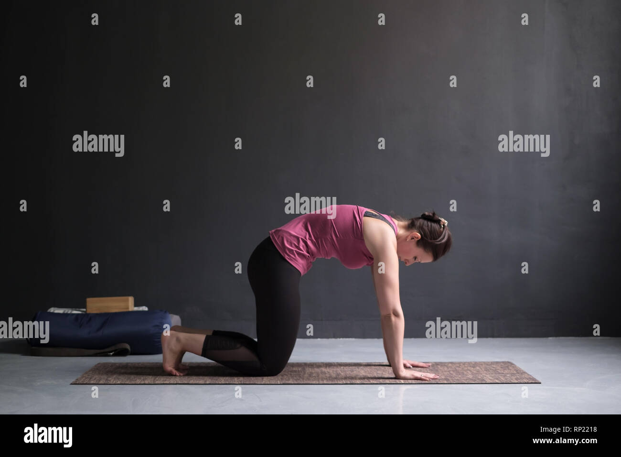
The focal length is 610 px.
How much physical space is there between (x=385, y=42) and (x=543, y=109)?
1224mm

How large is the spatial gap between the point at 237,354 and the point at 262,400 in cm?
42

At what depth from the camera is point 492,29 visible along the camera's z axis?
438 centimetres

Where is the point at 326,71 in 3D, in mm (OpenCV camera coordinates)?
(117, -1118, 4363)

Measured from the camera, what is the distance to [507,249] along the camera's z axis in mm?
4340

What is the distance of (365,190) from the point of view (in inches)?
171

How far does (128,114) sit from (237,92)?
30.8 inches

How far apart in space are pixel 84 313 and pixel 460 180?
2.66 metres

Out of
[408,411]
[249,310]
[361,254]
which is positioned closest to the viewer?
[408,411]

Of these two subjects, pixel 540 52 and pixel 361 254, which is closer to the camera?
pixel 361 254

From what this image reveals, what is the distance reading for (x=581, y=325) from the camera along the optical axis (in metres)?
4.29

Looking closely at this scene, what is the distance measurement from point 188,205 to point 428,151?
175cm

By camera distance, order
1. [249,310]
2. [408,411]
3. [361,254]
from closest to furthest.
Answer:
[408,411], [361,254], [249,310]

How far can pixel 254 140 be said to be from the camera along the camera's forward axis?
4344mm

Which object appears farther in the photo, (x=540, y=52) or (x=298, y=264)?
(x=540, y=52)

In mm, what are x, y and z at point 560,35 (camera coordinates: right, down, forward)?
(1782, -1376, 4371)

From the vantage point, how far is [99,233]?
430 centimetres

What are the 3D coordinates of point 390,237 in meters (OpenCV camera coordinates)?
(0.33, 0.04, 2.57)

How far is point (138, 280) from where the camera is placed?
4.28 m

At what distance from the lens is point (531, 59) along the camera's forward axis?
4379mm

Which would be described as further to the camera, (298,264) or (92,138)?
(92,138)

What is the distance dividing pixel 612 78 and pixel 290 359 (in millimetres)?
3046

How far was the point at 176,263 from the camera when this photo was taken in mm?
4309
